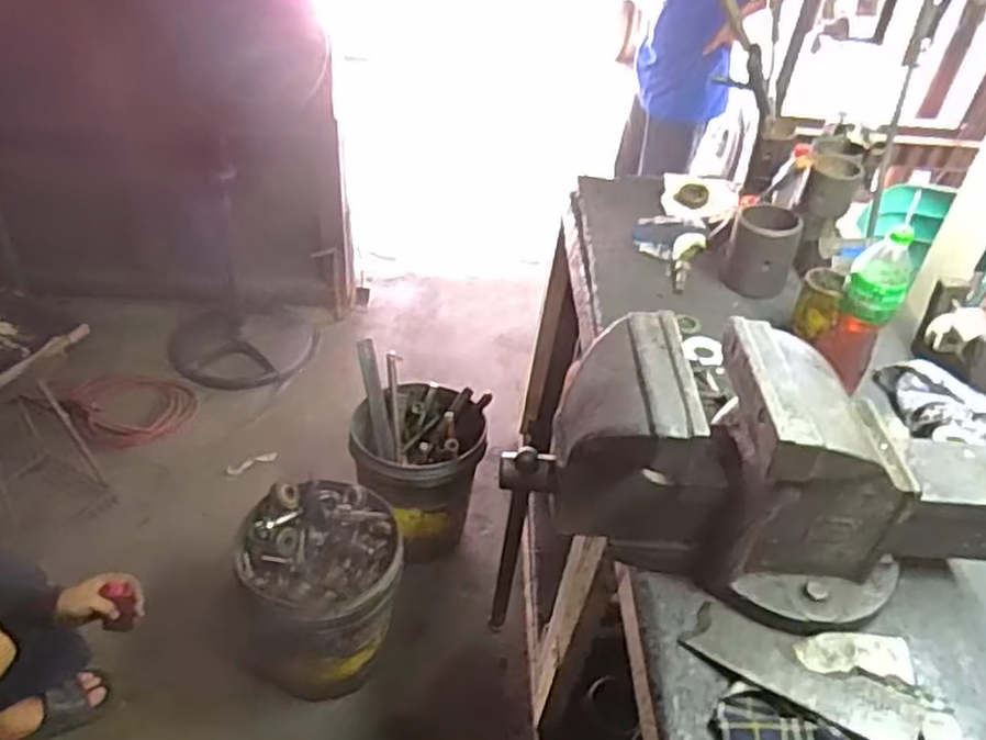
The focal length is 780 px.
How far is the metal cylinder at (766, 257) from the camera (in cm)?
139.6
